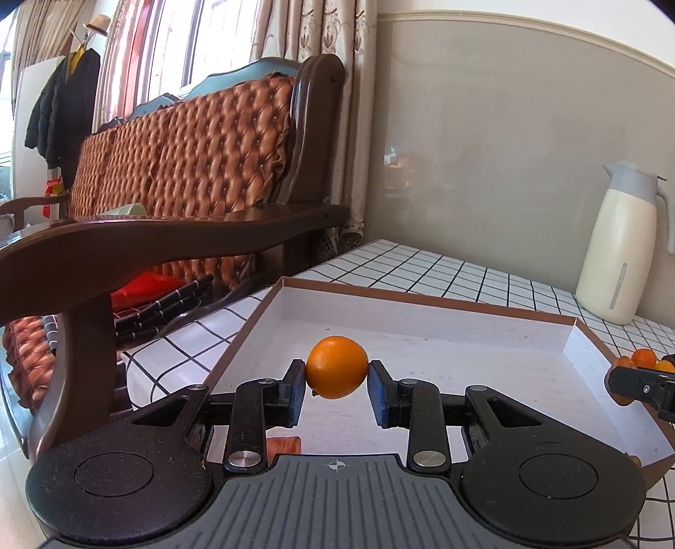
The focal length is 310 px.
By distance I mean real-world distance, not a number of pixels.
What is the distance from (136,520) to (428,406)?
7.8 centimetres

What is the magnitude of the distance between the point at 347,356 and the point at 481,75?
662mm

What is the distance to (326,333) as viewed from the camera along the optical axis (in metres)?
0.30

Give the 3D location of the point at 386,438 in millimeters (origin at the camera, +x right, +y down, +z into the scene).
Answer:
(32, 97, 194)

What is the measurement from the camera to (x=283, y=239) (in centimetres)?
49.7

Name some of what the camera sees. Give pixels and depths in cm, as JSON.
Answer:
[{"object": "wooden sofa", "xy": [190, 169], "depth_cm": 67.7}, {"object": "white tray", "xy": [422, 325], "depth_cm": 31.0}]

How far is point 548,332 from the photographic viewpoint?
29.2cm

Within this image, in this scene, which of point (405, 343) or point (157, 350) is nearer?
point (157, 350)

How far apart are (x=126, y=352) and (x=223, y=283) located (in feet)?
1.26

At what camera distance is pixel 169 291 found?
1.914 ft

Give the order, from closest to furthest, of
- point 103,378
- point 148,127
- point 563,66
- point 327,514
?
point 327,514 < point 103,378 < point 563,66 < point 148,127

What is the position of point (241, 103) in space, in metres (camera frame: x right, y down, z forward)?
(-0.218, -0.425, 0.598)

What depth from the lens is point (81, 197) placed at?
113.6cm

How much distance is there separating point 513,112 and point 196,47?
1347 millimetres

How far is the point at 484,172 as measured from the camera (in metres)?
0.57

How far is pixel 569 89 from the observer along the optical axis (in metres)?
0.40

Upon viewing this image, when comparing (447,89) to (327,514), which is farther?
(447,89)

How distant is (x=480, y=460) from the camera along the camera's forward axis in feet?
0.18
